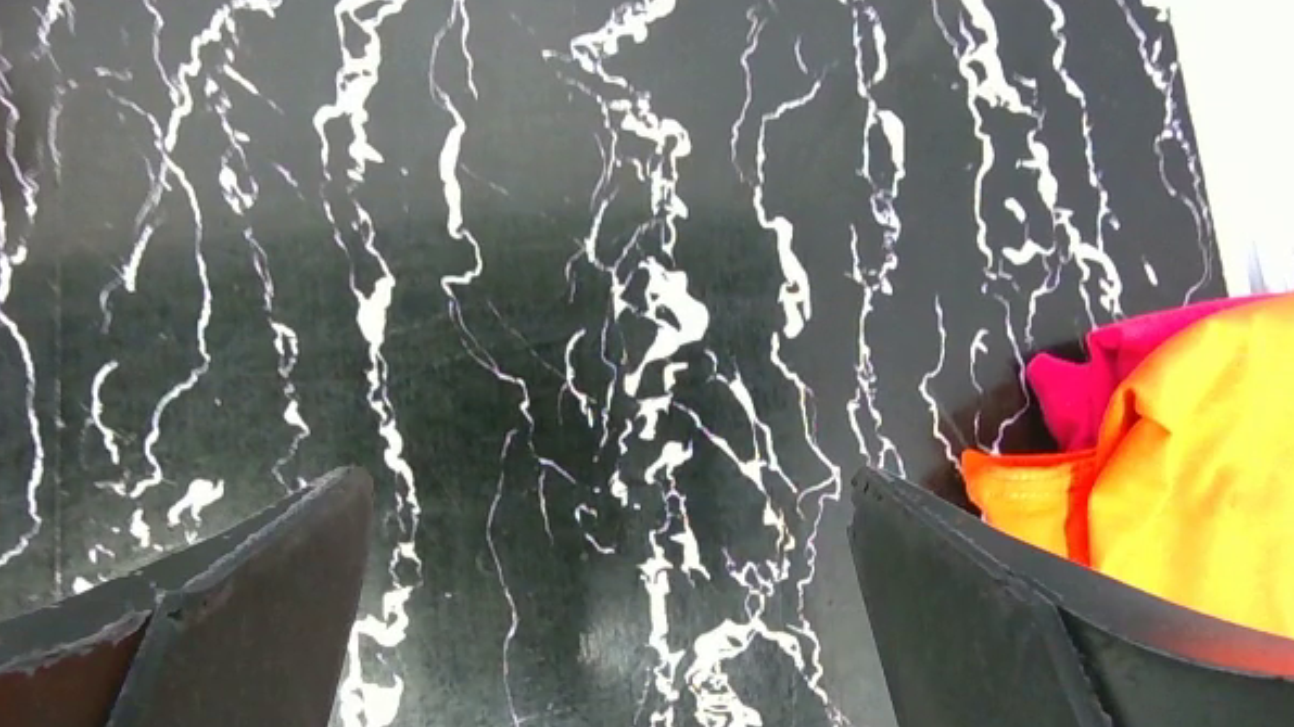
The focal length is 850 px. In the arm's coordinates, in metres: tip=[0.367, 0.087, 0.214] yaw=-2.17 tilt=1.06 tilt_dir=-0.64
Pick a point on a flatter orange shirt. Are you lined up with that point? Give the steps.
Flatter orange shirt: at (1182, 506)
Where the gripper would land, going straight down: (578, 520)
Offset right in the image ≈ 0.227 m
Offset up in the image ≈ 0.001 m
Image right, in the arm's axes = (cos(yaw), sin(yaw)) = (cos(-2.17), sin(-2.17)) = (-0.564, -0.826)
Image up, in the arm's axes = (-sin(yaw), cos(yaw)) = (0.826, -0.564)
Move = offset right · image right + offset up · image up = 0.227 · (-0.564, -0.826) + 0.001 · (0.826, -0.564) = (-0.127, -0.188) m
New position = tip + move = (0.367, 0.087) + (-0.127, -0.188) = (0.240, -0.101) m
Distance to move = √((-0.127)² + (-0.188)²) = 0.227 m
Lined up (within 0.02 m)? 0.227 ≥ 0.02, so no
